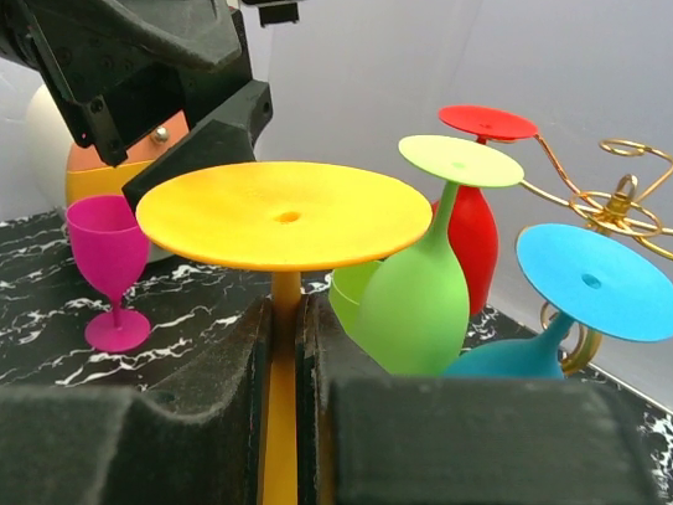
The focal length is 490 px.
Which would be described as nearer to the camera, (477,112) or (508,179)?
(508,179)

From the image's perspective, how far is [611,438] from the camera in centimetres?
3.3

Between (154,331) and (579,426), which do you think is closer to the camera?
(579,426)

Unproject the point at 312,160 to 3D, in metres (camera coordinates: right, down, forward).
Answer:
(-0.049, -0.189, 1.004)

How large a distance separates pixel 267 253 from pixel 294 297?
0.030 metres

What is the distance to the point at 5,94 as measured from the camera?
2.249ft

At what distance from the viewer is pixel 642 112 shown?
607 millimetres

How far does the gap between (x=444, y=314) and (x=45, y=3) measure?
26.5cm

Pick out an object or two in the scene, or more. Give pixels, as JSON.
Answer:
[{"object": "gold wire rack", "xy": [619, 202]}, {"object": "yellow wine glass", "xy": [285, 214]}, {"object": "magenta glass", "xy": [109, 271]}]

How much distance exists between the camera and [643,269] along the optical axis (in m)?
0.235

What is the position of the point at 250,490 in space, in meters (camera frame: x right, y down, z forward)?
(-0.016, 0.043, 0.088)

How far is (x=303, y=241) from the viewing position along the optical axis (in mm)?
108

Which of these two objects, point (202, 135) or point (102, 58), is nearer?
point (102, 58)

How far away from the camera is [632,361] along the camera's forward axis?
686mm

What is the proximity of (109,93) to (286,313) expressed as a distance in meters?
0.138

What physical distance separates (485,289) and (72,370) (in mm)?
446

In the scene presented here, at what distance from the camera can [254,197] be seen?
5.13 inches

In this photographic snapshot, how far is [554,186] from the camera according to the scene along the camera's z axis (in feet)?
2.300
